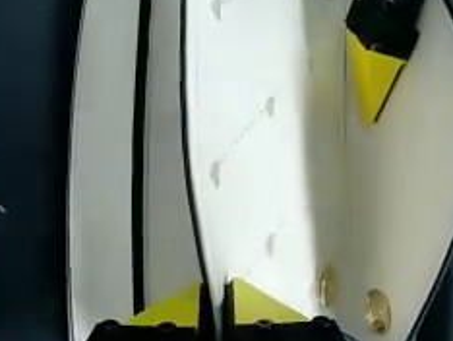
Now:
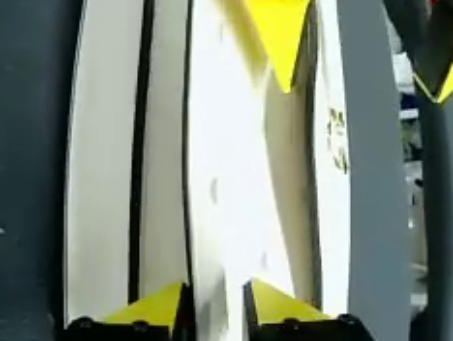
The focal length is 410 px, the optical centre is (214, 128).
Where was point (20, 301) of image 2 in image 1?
[23, 289]
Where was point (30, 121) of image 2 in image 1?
[32, 103]
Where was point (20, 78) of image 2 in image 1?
[21, 59]
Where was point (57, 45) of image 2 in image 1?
[59, 26]
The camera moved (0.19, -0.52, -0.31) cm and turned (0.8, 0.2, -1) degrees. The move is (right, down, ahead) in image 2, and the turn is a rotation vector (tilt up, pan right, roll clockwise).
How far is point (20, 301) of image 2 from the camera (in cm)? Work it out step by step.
Match in image 1: (23, 289)
Lens distortion: too large to triangulate
Estimated depth ≈ 11.7 cm
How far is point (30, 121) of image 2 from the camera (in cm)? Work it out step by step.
Match in image 1: (32, 103)
Lens distortion: too large to triangulate
Estimated depth ≈ 13.0 cm
